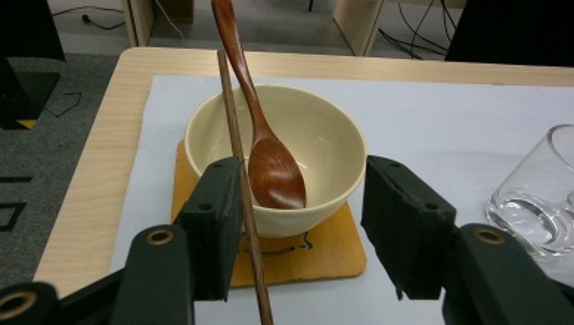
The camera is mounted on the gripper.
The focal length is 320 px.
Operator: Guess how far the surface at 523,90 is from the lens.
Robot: 45 cm
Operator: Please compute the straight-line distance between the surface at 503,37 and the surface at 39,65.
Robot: 204 cm
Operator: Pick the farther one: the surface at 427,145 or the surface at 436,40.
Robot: The surface at 436,40
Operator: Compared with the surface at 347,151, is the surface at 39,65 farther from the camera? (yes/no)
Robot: Yes
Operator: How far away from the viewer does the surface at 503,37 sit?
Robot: 140 cm
